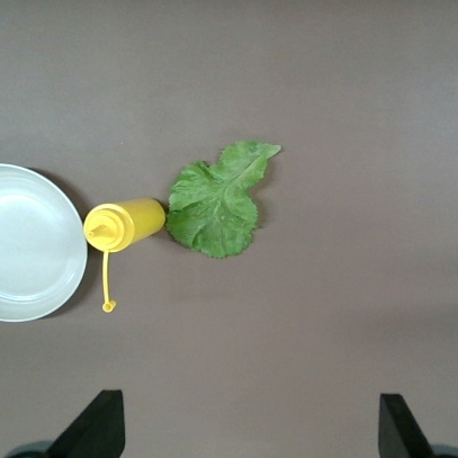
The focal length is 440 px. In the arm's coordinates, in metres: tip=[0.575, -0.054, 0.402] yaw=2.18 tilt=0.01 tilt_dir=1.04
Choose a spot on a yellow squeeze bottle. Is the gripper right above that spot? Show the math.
Yellow squeeze bottle: at (126, 224)
Spot straight below the gripper: (270, 251)
Error right in the image ≈ -0.135 m
Error up in the image ≈ 0.048 m
Image right, in the arm's axes = (cos(yaw), sin(yaw)) = (cos(2.18), sin(2.18)) = (-0.572, 0.820)
Image up, in the arm's axes = (-sin(yaw), cos(yaw)) = (-0.820, -0.572)
Move = error right × image right + error up × image up = -0.135 × (-0.572, 0.820) + 0.048 × (-0.820, -0.572) = (0.038, -0.138) m
Goal = tip + move = (0.575, -0.054) + (0.038, -0.138) = (0.613, -0.192) m
Distance to move = √(0.038² + (-0.138)²) = 0.143 m
Lined up (within 0.02 m)? 0.143 ≥ 0.02, so no
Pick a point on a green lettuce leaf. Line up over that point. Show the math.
Green lettuce leaf: at (216, 201)
Spot straight below the gripper: (270, 251)
Error right in the image ≈ -0.065 m
Error up in the image ≈ 0.065 m
Image right, in the arm's axes = (cos(yaw), sin(yaw)) = (cos(2.18), sin(2.18)) = (-0.572, 0.820)
Image up, in the arm's axes = (-sin(yaw), cos(yaw)) = (-0.820, -0.572)
Move = error right × image right + error up × image up = -0.065 × (-0.572, 0.820) + 0.065 × (-0.820, -0.572) = (-0.016, -0.090) m
Goal = tip + move = (0.575, -0.054) + (-0.016, -0.090) = (0.559, -0.144) m
Distance to move = √((-0.016)² + (-0.090)²) = 0.091 m
Already lined up (within 0.02 m)? 0.091 ≥ 0.02, so no
